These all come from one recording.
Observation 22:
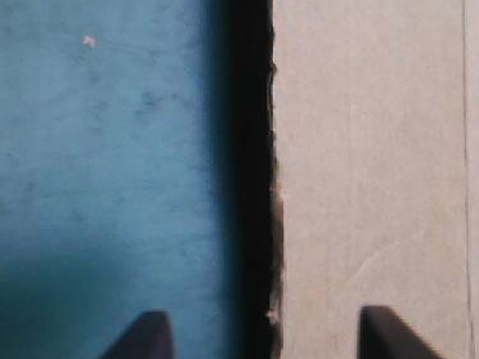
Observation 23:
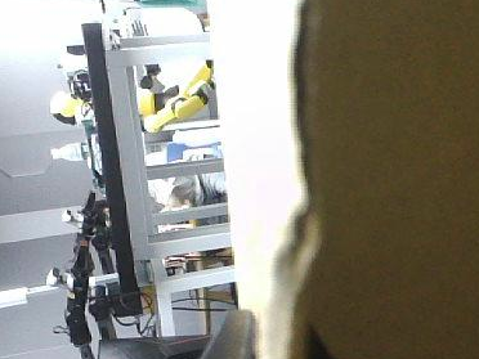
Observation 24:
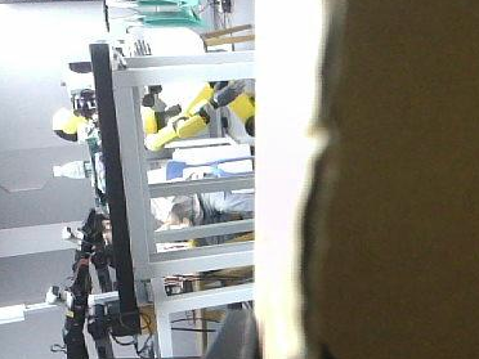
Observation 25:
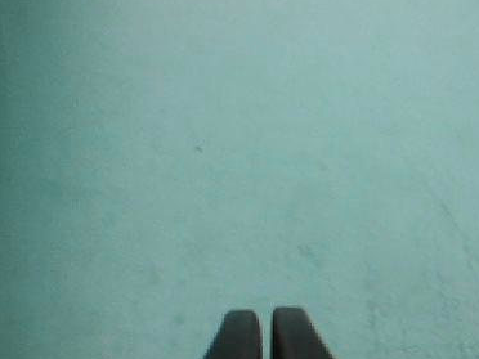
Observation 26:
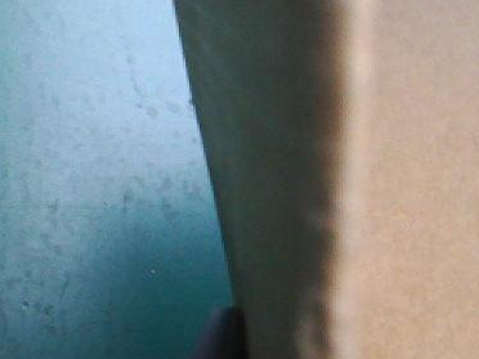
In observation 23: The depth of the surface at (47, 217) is 549.5 centimetres.
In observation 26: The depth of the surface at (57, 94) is 31.8 centimetres.
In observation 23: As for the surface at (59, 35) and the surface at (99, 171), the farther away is the surface at (59, 35).
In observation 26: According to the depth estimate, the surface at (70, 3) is 33.2 centimetres from the camera.
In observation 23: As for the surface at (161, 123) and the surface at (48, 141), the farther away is the surface at (48, 141).
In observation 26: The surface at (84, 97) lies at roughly 32.1 centimetres from the camera.
